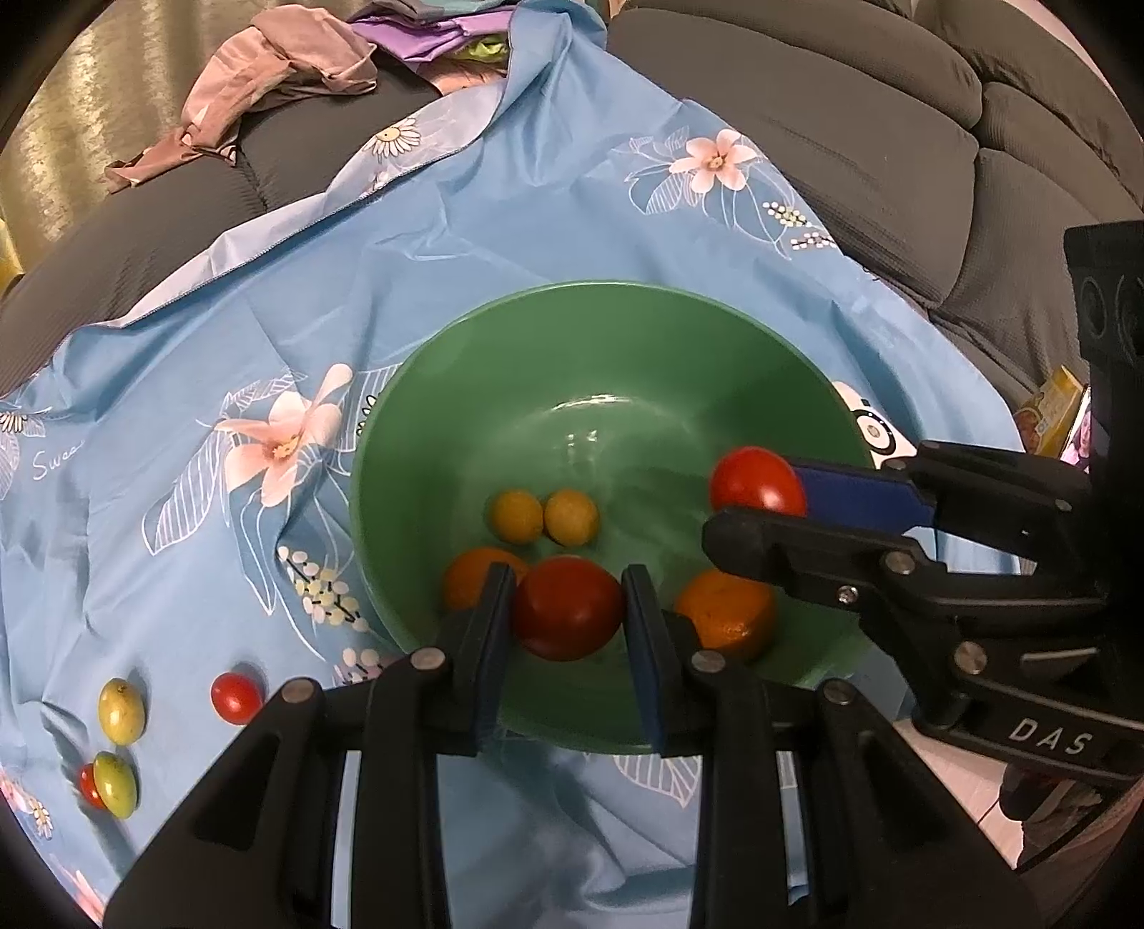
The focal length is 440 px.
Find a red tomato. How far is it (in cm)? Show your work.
Location: (570, 604)
Edge pixels: (520, 582), (611, 636)
Span in the image = √((611 - 520)² + (636 - 582)²) = 106 px
Physical span ≈ 2.7 cm
Depth = focal length · physical span / span in the image = 440 · 2.7 / 106 = 11.2 cm
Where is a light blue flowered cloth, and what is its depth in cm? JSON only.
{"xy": [224, 430], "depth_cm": 20.5}
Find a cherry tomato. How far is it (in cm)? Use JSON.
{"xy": [236, 698], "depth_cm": 14.1}
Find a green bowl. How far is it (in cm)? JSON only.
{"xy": [613, 391], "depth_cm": 24.5}
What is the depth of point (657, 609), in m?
0.095
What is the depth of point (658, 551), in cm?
21.1
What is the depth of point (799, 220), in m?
0.389
